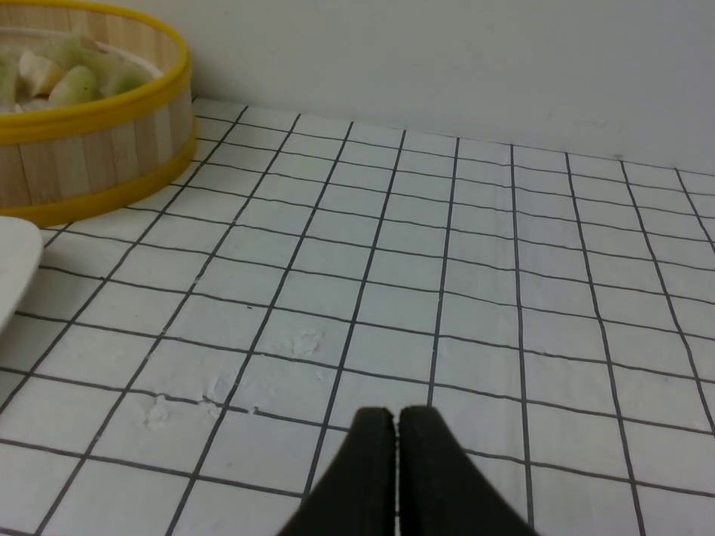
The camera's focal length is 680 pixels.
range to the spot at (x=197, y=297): 394 millimeters.
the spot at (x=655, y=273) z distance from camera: 445 millimeters.
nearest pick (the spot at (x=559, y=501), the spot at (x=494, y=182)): The spot at (x=559, y=501).
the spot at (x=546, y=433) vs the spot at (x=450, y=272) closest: The spot at (x=546, y=433).
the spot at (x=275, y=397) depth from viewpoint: 332 millimeters.
